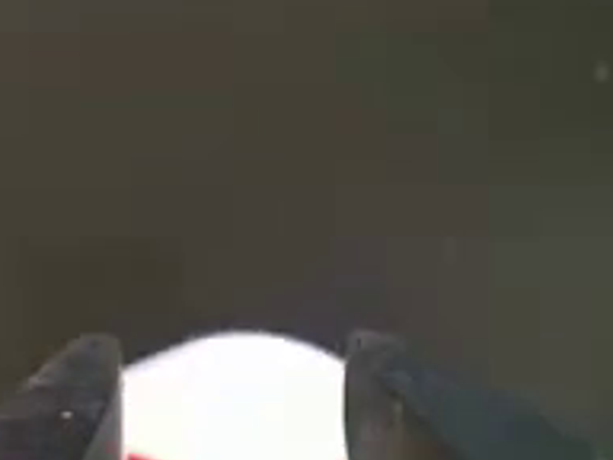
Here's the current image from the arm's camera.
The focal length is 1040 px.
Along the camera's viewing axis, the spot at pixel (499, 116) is 11.2 in out.
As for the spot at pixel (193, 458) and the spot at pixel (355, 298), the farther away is the spot at pixel (355, 298).
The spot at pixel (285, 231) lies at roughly 12.0 in from the camera.
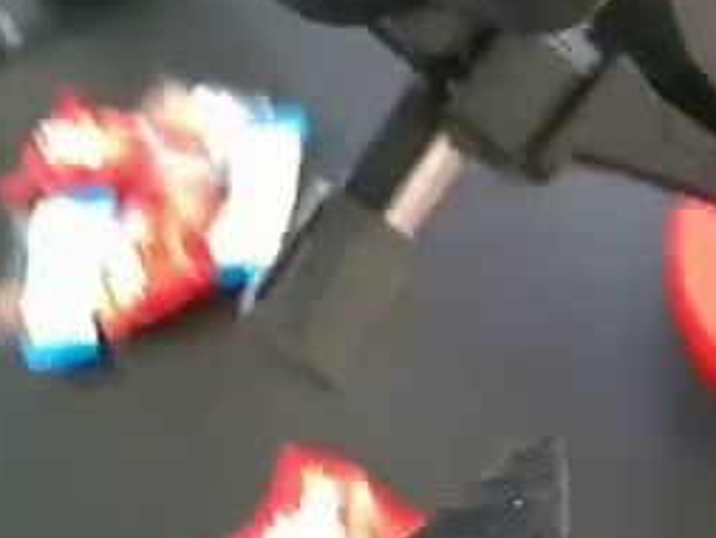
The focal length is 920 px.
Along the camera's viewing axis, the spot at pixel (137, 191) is 19.8 in out.
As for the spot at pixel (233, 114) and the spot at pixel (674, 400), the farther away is the spot at pixel (233, 114).
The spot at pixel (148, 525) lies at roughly 16.7 in from the camera.
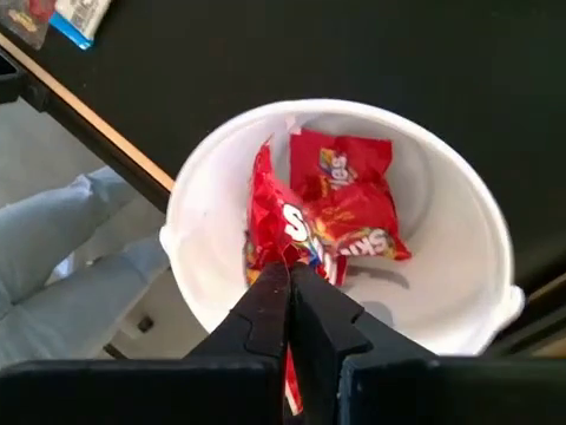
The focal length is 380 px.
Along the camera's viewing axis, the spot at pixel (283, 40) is 9.8 in out.
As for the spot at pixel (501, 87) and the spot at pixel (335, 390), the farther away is the spot at pixel (501, 87).
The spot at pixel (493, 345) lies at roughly 11.0 in from the camera.
